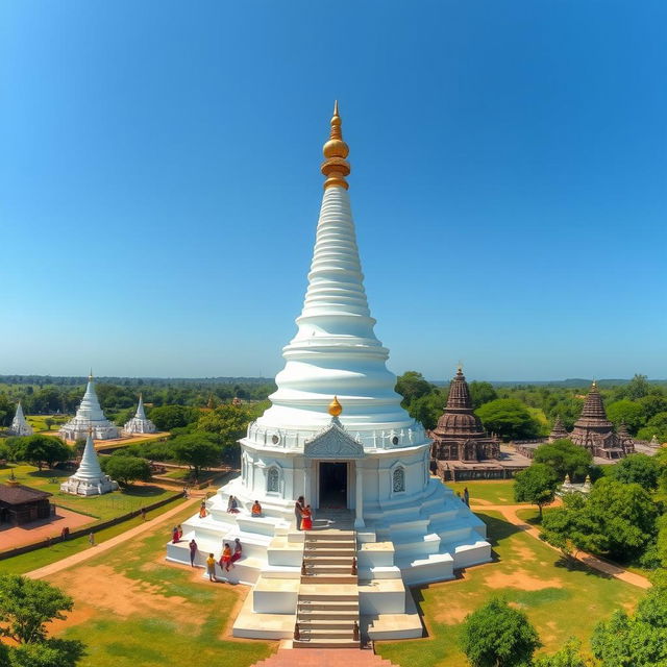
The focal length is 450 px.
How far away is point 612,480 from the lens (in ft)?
90.6

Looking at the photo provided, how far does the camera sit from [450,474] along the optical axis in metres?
48.0

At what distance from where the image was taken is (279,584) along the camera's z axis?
1972 centimetres

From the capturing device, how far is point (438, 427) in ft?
194

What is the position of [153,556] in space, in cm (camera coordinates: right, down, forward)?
(-1023, 1266, 2566)

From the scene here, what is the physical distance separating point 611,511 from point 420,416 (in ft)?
160

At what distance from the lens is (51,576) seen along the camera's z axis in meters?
23.3

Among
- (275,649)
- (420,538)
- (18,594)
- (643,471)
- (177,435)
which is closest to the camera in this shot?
(18,594)

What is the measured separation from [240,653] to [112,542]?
52.1ft

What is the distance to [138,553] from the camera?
85.8 ft

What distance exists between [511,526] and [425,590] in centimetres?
1270

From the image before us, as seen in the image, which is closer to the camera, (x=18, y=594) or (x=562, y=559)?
(x=18, y=594)

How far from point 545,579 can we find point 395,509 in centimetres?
812

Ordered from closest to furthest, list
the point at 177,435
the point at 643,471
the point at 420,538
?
the point at 420,538, the point at 643,471, the point at 177,435

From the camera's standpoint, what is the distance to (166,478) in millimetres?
45688

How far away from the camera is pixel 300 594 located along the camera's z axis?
18391 mm

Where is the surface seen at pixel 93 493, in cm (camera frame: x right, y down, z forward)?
(-2162, 1440, 4059)

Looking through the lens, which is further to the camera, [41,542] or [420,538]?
[41,542]

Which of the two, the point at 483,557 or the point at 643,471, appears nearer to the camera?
the point at 483,557

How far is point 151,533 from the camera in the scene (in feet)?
98.2

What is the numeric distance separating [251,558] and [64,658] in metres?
10.8

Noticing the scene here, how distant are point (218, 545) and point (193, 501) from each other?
15.1m

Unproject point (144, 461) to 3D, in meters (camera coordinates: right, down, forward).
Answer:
(-18.17, 12.26, 43.31)
